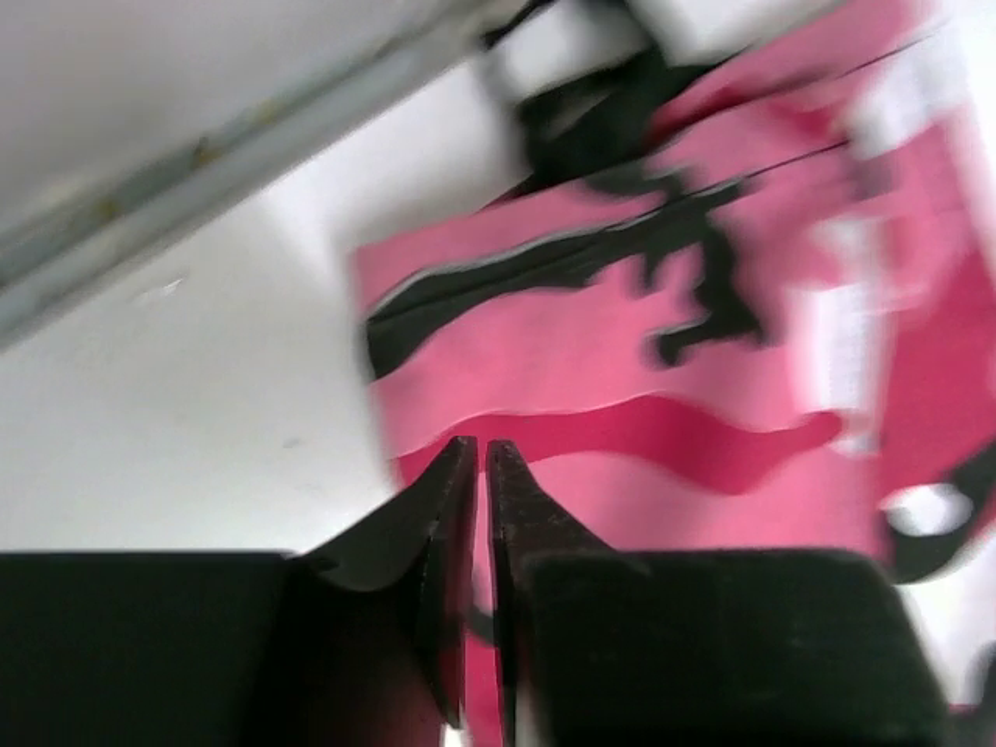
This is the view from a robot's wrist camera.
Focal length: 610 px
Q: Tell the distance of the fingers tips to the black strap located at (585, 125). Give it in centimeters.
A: 10.8 centimeters
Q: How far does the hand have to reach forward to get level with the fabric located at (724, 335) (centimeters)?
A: 6.0 centimeters
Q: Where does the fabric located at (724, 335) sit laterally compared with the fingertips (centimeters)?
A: 8.1 centimeters to the right
